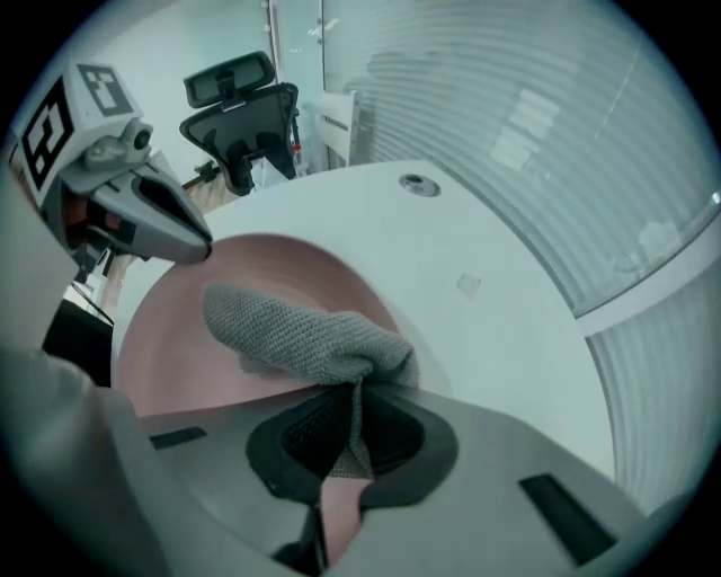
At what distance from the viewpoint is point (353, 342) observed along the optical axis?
10.1 cm

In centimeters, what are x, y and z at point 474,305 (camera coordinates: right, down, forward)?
(10.6, 1.3, 14.1)

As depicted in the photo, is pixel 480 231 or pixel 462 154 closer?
pixel 480 231

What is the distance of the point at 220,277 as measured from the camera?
0.13 m

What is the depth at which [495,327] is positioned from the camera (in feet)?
0.43

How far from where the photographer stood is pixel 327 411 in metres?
0.08

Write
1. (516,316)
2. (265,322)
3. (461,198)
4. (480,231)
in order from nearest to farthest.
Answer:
(265,322), (516,316), (480,231), (461,198)

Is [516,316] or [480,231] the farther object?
[480,231]

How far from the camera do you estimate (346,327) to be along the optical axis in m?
0.10

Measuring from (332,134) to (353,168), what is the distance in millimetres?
521

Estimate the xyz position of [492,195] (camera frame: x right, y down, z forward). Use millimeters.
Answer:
(224, -163, 223)

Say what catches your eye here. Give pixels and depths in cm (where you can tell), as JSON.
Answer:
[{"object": "plate", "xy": [170, 344]}, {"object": "grey knitted cloth", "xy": [304, 330], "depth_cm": 10.0}]

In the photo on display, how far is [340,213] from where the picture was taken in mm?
190

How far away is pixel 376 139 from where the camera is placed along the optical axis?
1.393 feet

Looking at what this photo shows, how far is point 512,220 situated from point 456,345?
0.25m

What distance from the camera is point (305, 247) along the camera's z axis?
0.397 ft

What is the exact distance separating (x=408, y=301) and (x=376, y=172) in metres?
0.22

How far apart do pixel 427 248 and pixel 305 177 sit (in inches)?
8.27
